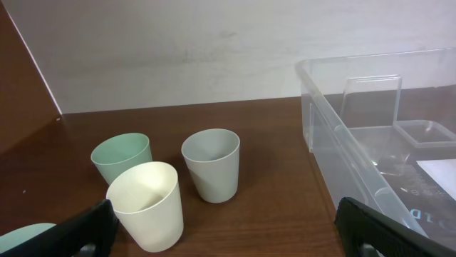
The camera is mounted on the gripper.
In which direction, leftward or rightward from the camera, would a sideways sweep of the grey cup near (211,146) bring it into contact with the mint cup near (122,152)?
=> Leftward.
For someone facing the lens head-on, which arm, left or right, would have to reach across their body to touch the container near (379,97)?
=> Right.
